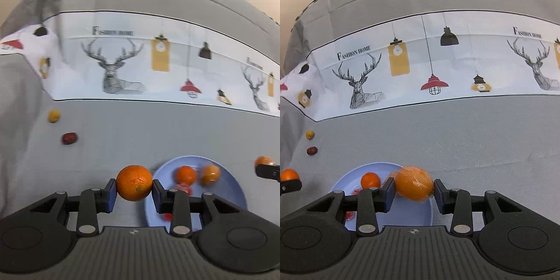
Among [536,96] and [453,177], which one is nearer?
[453,177]

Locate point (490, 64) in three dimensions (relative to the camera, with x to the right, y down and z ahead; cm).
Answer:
(22.4, -23.7, 43.3)

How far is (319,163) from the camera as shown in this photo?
35.0cm

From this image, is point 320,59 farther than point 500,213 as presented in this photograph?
Yes

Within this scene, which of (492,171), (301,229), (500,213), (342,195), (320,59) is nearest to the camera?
(301,229)

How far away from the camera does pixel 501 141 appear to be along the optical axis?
0.30 m

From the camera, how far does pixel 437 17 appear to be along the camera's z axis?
0.40 meters

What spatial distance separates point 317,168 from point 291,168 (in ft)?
0.39

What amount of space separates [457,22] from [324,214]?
555mm

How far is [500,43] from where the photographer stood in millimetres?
409

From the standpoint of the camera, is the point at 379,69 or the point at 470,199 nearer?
the point at 470,199

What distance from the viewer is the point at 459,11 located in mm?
381

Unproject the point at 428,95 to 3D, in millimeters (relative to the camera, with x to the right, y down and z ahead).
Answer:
(23, -125, 444)

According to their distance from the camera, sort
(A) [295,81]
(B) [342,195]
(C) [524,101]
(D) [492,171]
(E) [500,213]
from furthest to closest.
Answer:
(A) [295,81] → (C) [524,101] → (D) [492,171] → (B) [342,195] → (E) [500,213]

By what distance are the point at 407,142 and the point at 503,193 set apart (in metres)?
0.22

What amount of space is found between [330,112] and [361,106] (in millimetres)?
132

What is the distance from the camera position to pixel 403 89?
1.557ft

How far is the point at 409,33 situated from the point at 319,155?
451mm

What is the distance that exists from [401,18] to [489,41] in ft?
0.95

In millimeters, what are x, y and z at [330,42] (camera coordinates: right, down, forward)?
(-321, -361, 442)

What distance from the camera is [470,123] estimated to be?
350mm

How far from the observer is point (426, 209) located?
226mm

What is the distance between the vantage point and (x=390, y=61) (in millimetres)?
477
